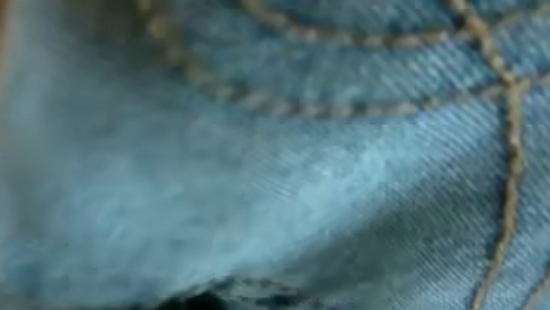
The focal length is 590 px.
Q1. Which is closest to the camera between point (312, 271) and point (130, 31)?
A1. point (130, 31)

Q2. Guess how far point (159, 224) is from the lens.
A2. around 81 millimetres

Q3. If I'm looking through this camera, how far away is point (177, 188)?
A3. around 79 millimetres

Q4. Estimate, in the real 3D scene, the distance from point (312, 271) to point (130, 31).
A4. around 49 millimetres

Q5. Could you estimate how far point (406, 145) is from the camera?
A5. around 85 millimetres

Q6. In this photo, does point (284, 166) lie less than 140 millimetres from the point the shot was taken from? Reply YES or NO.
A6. YES

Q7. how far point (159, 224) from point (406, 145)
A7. around 36 millimetres

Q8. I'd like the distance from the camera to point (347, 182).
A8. around 86 millimetres

